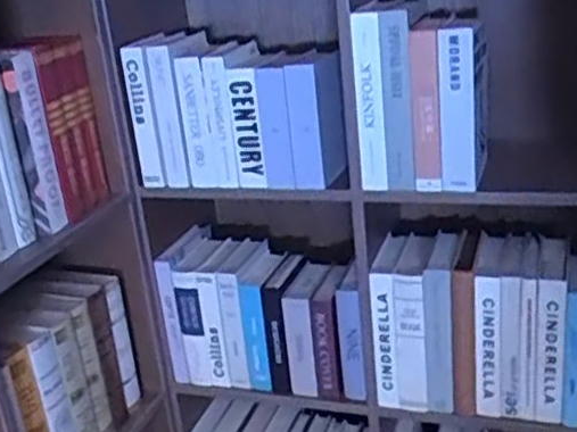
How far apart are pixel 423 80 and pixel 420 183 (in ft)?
0.513

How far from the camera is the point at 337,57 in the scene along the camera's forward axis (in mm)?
1118

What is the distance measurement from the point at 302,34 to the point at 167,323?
0.586 metres

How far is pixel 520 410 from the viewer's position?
1.227m

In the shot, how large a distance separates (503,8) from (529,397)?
0.638 metres

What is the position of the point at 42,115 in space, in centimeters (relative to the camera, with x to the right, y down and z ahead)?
(-35.5, -14.5, 108.0)

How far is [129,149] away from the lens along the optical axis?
4.097ft

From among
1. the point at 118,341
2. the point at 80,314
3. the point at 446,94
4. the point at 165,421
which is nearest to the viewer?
the point at 446,94

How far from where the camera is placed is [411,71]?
106.5 cm

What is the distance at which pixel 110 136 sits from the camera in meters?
1.228

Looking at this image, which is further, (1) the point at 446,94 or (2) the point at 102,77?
(2) the point at 102,77

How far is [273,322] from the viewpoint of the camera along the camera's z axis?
1323 millimetres

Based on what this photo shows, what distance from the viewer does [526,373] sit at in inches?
47.48

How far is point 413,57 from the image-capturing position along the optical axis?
3.476 feet

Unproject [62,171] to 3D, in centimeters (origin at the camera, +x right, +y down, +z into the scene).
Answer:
(-34.8, -6.9, 115.1)

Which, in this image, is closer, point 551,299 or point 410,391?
point 551,299

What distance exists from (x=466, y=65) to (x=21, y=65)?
2.029ft

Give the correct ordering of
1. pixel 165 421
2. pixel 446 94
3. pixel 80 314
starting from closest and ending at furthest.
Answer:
pixel 446 94 < pixel 80 314 < pixel 165 421

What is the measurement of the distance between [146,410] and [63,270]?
299 mm

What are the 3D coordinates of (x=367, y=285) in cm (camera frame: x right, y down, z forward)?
(13.2, 11.7, 126.0)

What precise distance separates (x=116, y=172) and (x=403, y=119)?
48.1 cm

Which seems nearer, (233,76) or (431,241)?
(233,76)

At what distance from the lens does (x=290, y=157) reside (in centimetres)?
118.8
